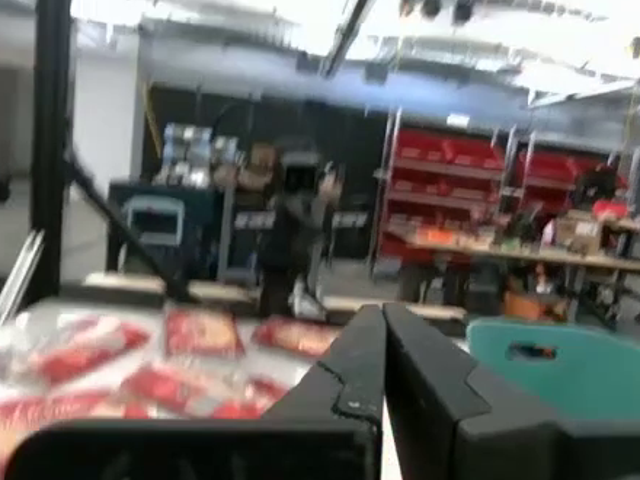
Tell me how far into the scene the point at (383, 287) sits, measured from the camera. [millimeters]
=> Approximately 4230 millimeters.
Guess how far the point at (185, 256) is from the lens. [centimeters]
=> About 284.6 centimeters from the camera.
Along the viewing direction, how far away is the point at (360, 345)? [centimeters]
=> Close to 8.1 centimeters.
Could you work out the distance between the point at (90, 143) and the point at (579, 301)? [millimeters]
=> About 4739 millimeters apart.
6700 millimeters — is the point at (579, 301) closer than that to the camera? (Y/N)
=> Y
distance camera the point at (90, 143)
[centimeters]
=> It's roughly 490.7 centimeters from the lens.
